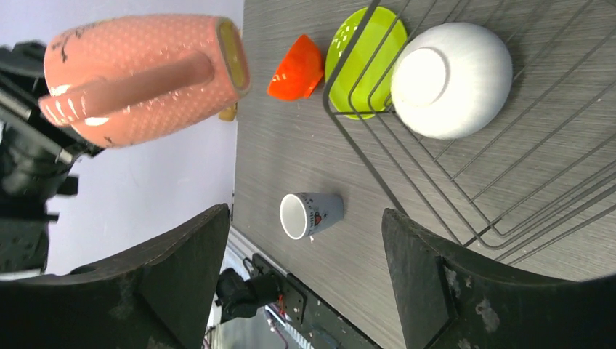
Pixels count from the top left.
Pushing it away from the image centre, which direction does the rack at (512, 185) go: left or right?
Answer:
Right.
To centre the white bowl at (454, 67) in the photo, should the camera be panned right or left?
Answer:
Right.
